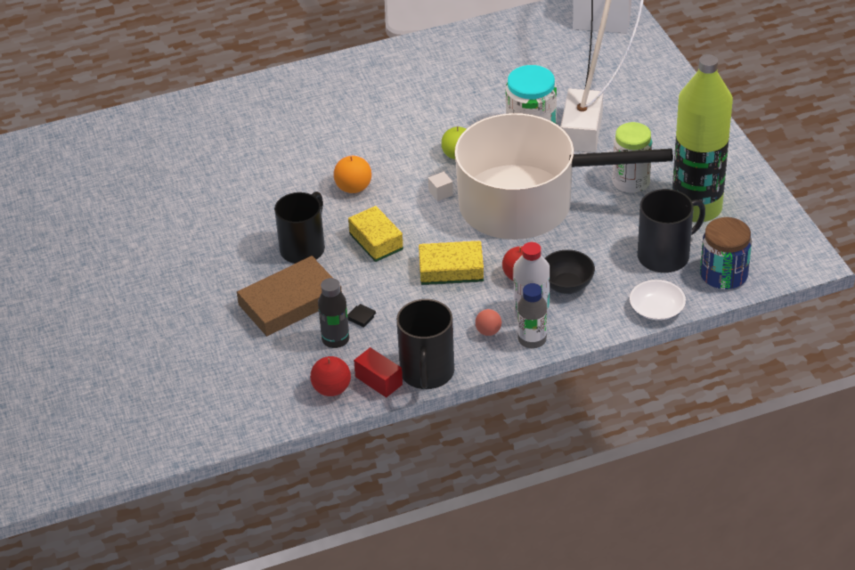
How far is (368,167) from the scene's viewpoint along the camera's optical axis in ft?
10.929

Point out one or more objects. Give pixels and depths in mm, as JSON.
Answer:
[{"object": "jar", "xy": [631, 173], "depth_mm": 3292}, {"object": "plug", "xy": [361, 315], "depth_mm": 3123}]

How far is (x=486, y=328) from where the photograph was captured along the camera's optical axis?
3.065 meters

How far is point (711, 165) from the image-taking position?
3184mm

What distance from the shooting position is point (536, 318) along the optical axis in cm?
302.2

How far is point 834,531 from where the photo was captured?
3.012 meters

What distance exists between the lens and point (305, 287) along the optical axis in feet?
10.314

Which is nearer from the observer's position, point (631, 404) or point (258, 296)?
point (258, 296)

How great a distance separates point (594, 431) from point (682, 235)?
1.109 m

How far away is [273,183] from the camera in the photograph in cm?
338.3

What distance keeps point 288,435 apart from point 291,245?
1.282 ft

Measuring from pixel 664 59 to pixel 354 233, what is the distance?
2.448 ft

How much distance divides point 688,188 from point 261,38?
2.265 meters

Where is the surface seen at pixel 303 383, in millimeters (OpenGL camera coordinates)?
(-196, -155, -3031)

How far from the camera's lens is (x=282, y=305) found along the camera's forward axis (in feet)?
10.216

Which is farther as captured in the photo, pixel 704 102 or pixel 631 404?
pixel 631 404

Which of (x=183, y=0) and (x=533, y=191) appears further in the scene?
(x=183, y=0)

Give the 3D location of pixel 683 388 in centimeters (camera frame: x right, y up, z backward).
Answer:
(56.7, -23.0, -425.0)
